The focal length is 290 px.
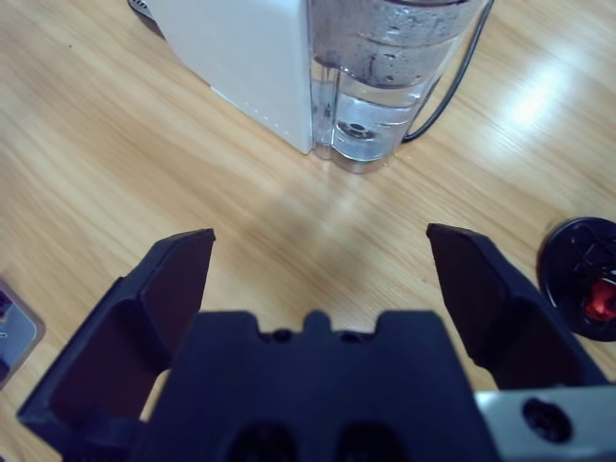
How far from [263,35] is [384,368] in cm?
19.0

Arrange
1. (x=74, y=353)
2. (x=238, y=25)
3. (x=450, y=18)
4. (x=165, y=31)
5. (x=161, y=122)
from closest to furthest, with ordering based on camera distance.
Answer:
(x=74, y=353)
(x=450, y=18)
(x=238, y=25)
(x=165, y=31)
(x=161, y=122)

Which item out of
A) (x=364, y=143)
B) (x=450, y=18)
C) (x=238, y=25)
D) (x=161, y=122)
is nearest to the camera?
(x=450, y=18)

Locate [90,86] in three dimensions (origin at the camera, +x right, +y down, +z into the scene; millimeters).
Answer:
(-237, -167, 294)

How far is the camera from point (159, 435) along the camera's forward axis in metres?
0.04

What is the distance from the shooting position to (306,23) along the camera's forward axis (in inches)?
5.70

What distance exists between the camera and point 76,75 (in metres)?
0.30

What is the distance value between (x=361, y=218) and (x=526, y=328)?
0.652ft

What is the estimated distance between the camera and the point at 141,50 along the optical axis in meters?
0.30

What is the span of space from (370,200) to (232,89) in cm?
16.2

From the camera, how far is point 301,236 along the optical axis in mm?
264

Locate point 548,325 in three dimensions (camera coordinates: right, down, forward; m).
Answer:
(0.055, 0.019, 0.067)

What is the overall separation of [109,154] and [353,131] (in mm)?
241

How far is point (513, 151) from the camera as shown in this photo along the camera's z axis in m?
0.28

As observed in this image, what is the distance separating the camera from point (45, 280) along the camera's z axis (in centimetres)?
25.7

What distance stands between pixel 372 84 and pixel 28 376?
361mm

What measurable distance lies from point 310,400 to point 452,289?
0.255 feet

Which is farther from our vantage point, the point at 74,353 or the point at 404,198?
the point at 404,198

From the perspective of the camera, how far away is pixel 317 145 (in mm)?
263

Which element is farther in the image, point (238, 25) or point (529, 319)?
point (238, 25)

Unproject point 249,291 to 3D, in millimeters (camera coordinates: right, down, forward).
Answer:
(-59, 41, 255)

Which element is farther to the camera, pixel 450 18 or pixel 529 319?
pixel 450 18

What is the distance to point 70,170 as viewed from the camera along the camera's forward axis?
0.907 feet
